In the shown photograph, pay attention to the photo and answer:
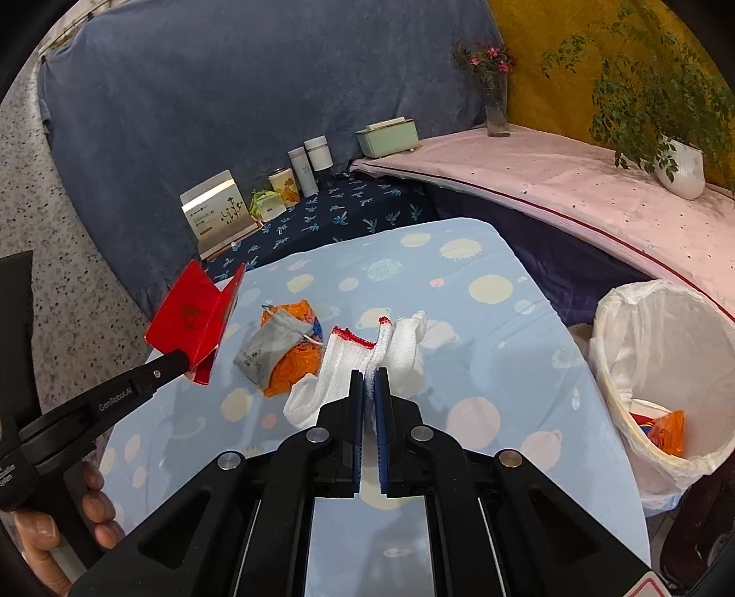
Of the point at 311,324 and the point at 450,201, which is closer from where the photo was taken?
the point at 311,324

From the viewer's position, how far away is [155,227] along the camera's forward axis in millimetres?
747

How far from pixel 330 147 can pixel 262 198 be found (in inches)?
12.96

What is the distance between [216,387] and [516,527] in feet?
1.205

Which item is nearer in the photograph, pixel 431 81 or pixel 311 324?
pixel 311 324

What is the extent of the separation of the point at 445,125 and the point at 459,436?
1.241 m

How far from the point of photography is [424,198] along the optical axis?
2.706 feet

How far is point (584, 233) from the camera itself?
0.335 meters

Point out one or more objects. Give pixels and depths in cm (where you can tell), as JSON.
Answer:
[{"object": "pink ledge", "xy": [574, 184], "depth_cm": 42.5}, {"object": "potted plant", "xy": [680, 166]}, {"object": "dark blue side table", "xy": [331, 216], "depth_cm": 74.8}, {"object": "grey drawstring pouch", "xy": [271, 345], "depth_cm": 31.4}, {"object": "card box", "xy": [218, 214], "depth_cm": 85.1}, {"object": "orange wrapper", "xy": [294, 363], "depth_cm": 30.4}]

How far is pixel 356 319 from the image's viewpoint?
35.0 cm

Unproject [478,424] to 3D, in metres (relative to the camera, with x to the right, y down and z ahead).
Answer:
(0.090, 0.095, 0.209)

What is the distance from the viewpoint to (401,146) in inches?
34.01

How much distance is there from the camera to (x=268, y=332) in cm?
33.6

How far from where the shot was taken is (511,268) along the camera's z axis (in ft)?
1.117

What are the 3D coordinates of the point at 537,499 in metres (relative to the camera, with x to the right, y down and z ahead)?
(0.041, 0.047, 0.049)

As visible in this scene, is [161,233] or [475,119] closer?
[161,233]

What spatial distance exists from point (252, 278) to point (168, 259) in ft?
1.880

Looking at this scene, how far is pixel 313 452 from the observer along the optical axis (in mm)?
69
